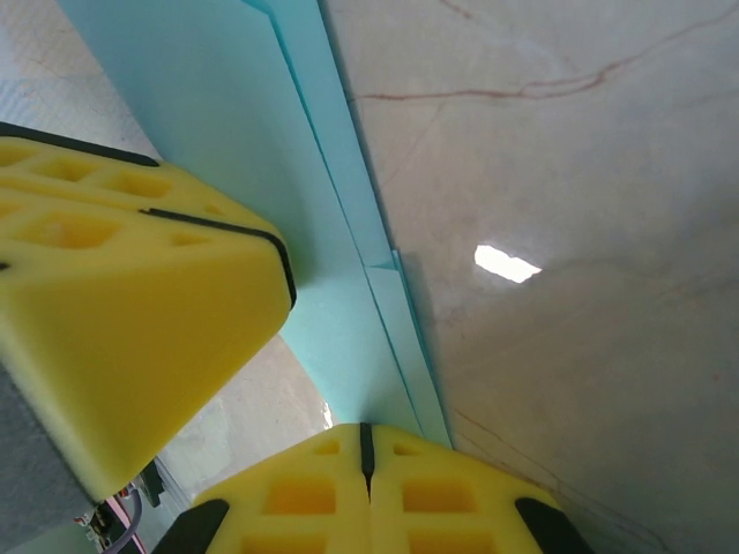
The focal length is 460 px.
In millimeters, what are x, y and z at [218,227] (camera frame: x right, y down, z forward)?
(-23, -8, 73)

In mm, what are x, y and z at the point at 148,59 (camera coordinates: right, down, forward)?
(-48, -48, 99)

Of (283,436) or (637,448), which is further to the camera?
(283,436)

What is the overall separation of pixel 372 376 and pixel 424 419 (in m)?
0.012

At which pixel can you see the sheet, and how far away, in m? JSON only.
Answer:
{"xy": [231, 139], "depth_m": 0.085}

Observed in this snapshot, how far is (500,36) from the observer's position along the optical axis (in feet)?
0.149

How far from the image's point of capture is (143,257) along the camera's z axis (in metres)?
0.057

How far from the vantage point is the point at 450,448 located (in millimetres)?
76

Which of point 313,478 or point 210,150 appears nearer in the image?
point 313,478

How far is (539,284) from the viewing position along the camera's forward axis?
0.053 meters

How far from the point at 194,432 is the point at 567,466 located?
0.184 metres

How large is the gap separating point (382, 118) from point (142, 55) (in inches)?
2.84

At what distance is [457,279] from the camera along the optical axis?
0.061m

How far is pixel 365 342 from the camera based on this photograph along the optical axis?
0.080 meters

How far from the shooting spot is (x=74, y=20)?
122 millimetres

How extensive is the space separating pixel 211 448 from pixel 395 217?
0.167 meters

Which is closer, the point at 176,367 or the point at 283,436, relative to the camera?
the point at 176,367

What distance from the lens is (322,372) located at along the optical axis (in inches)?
3.79
